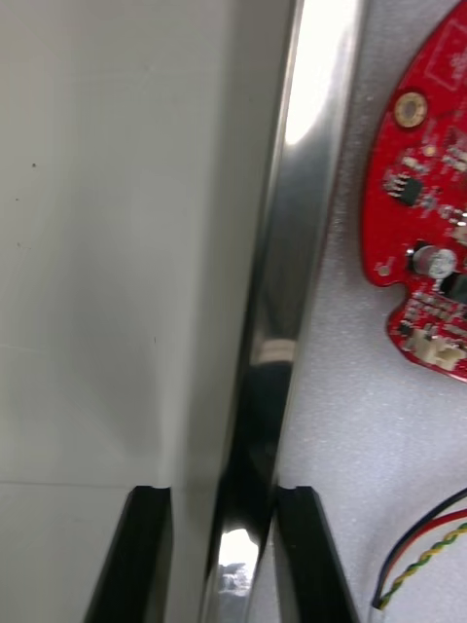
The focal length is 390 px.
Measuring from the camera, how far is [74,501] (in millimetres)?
115

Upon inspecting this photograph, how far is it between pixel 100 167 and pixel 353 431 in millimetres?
96

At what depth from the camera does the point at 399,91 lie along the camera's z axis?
0.266 feet

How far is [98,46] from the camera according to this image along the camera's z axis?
81 mm

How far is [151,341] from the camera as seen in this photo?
0.332 ft

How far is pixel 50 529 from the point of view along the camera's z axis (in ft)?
0.388

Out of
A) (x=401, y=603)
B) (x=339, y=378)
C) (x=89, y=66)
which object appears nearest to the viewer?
(x=89, y=66)

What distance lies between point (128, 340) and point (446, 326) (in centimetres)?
7.9

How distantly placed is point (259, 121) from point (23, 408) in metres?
0.097

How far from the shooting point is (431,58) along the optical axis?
0.259 feet

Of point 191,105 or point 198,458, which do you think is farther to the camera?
point 198,458

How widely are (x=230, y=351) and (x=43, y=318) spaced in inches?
1.93

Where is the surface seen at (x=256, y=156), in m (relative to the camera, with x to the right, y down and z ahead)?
(0.007, -0.036, 0.089)

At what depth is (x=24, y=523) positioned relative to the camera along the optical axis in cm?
11.8

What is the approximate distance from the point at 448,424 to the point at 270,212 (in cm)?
8.1

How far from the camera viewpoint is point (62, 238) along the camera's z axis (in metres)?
0.093

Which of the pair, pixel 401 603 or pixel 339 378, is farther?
pixel 401 603

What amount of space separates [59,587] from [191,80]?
0.155 m

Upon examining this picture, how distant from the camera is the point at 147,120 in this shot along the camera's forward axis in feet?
0.282

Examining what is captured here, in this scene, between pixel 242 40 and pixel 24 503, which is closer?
pixel 242 40

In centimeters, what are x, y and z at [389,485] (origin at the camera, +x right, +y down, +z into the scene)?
(4.9, 5.2, 11.5)

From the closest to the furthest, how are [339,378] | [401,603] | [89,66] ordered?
[89,66]
[339,378]
[401,603]

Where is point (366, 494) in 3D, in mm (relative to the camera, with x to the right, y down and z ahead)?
(43, 55, 115)
